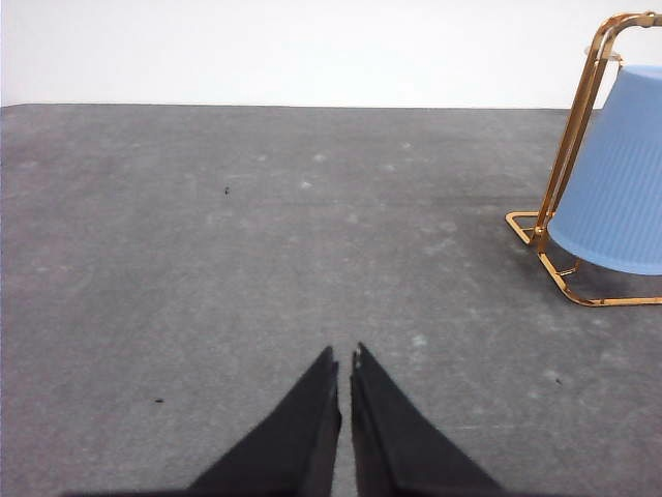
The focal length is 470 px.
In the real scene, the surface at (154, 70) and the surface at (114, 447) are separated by 56.0 centimeters, point to point.
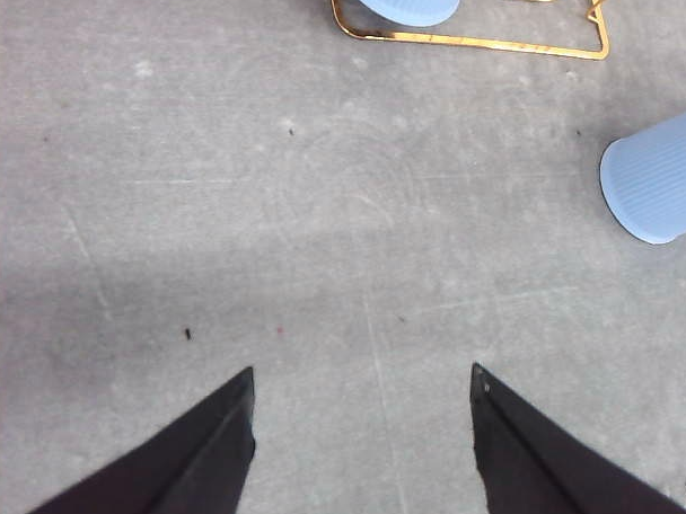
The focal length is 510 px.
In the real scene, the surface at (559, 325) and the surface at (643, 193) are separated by 11.1 centimeters, point to point.
